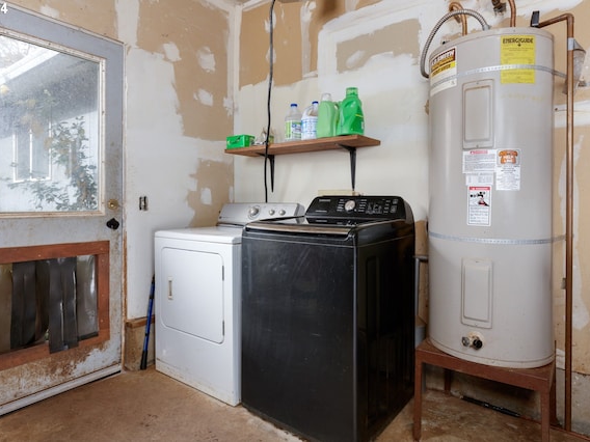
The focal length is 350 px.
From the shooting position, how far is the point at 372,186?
219cm

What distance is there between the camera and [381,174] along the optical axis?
2.16m

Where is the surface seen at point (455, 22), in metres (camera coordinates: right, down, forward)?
(0.85, -1.06, 1.87)

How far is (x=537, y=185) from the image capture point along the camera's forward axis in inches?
53.4

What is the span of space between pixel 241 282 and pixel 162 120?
51.2 inches

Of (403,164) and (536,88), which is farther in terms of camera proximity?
(403,164)

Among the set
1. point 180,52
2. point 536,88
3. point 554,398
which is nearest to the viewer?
point 536,88

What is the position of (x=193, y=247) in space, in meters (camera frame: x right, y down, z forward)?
(-0.58, 0.15, 1.99)

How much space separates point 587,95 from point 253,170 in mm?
2023

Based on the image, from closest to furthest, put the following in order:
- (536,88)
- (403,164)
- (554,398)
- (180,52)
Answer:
1. (536,88)
2. (554,398)
3. (403,164)
4. (180,52)

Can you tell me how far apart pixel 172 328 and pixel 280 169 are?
1.32 meters

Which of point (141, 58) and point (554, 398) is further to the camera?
point (141, 58)

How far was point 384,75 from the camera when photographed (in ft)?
6.98

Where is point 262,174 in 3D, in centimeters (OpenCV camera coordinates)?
(-25, -36, 272)

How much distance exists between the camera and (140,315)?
2289mm

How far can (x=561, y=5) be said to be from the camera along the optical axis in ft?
5.35

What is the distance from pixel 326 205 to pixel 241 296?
2.32 ft

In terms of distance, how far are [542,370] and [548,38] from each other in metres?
1.28

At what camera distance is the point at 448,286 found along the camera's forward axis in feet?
4.93

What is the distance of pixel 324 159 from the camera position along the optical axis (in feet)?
7.91

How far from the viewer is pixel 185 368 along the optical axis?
81.0 inches

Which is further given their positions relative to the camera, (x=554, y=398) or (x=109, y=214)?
(x=109, y=214)

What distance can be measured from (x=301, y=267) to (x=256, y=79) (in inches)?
71.1
